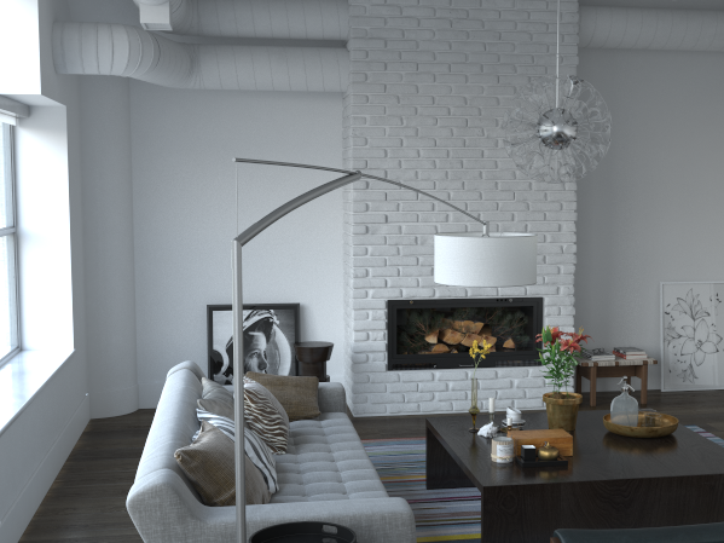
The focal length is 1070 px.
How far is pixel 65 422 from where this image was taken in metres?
6.75

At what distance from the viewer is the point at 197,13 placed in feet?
24.5

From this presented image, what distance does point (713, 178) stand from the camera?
8.52 m

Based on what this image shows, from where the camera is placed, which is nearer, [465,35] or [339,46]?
[465,35]

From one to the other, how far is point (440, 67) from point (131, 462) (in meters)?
3.40

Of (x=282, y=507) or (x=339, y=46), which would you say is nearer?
(x=282, y=507)

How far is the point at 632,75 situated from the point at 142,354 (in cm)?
435

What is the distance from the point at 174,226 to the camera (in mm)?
8041

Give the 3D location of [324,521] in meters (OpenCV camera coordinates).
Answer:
(-0.13, 0.86, 3.71)

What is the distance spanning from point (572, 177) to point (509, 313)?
2.62m

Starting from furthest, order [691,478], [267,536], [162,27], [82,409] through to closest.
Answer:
1. [82,409]
2. [162,27]
3. [691,478]
4. [267,536]

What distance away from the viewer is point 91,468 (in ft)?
21.1

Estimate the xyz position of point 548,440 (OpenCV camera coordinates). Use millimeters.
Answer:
(867, 789, 4937)

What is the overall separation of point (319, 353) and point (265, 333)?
0.89m

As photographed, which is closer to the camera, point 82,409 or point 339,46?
point 82,409

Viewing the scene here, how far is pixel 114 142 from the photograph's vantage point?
7.75 meters

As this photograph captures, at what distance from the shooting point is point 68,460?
6642 mm

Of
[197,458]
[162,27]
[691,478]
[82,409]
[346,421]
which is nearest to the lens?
[197,458]

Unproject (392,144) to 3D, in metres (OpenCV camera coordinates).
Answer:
(0.22, -0.90, 7.59)

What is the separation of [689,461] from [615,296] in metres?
3.76

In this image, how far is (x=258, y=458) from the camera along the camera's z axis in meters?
4.53

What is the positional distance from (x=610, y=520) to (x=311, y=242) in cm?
410

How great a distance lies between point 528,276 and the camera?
433cm
